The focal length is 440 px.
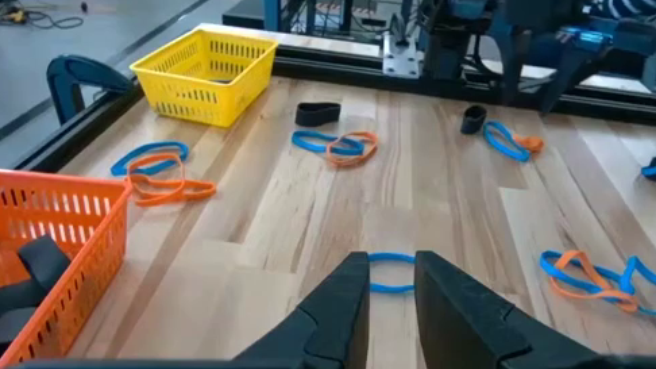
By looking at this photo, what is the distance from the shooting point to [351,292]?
0.08m

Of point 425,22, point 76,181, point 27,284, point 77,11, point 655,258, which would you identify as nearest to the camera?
point 27,284

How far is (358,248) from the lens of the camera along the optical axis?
1.141 feet

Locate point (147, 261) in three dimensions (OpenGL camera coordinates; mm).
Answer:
(-130, -56, -324)

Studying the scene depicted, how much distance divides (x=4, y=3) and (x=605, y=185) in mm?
4248

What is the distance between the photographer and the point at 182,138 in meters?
0.47

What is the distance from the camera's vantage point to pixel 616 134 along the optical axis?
542mm

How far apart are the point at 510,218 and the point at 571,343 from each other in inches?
14.05

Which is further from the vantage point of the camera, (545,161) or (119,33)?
(119,33)

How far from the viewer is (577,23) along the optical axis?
0.35 metres

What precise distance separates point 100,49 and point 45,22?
68.8 cm

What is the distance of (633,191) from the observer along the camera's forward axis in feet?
1.44

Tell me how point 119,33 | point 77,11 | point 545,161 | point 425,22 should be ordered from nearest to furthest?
point 545,161, point 425,22, point 119,33, point 77,11

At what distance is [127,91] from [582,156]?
0.53 metres

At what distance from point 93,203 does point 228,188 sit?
0.386 feet

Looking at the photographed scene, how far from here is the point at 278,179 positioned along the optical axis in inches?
16.47

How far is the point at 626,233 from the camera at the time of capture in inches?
15.02

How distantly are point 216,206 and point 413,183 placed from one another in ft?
0.61

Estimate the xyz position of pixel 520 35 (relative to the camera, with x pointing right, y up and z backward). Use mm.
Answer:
(181, 139, -401)

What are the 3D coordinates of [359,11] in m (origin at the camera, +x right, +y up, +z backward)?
(0.228, 1.211, -3.090)

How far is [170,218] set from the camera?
0.36m

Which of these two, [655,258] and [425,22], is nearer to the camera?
[655,258]

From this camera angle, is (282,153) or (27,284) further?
(282,153)
